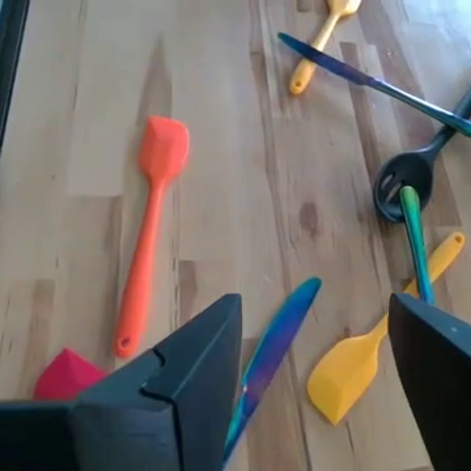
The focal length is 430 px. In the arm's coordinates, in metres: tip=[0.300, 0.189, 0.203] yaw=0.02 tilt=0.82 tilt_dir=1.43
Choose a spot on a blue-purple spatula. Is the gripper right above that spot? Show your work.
Blue-purple spatula: pixel (274, 343)
Spot straight below the gripper: (245, 389)
Error right in the picture ≈ 0.020 m
Error up in the picture ≈ 0.033 m
Picture right, in the arm's axes = (cos(yaw), sin(yaw)) = (cos(0.02), sin(0.02)) = (1.000, 0.020)
Picture up, in the arm's axes = (-sin(yaw), cos(yaw)) = (-0.020, 1.000)
Move = error right × picture right + error up × picture up = 0.020 × (1.000, 0.020) + 0.033 × (-0.020, 1.000) = (0.019, 0.033) m
New position = tip + move = (0.300, 0.189) + (0.019, 0.033) = (0.319, 0.222) m
Length of the move = √(0.019² + 0.033²) = 0.038 m
Lined up (within 0.02 m)? 0.038 ≥ 0.02, so no
